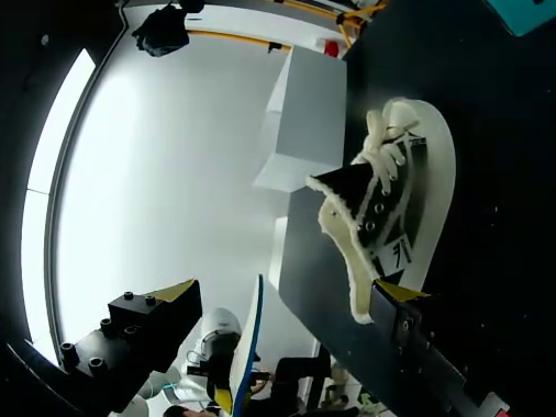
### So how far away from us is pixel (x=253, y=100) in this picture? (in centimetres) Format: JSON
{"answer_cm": 161.2}

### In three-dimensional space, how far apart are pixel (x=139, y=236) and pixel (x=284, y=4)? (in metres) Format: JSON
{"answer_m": 2.385}

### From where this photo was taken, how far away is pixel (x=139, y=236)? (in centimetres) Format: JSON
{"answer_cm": 144.5}

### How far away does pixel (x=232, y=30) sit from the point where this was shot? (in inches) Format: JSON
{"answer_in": 68.4}

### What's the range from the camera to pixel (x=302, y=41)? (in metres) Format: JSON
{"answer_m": 1.869}

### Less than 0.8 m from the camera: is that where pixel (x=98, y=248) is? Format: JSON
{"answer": false}

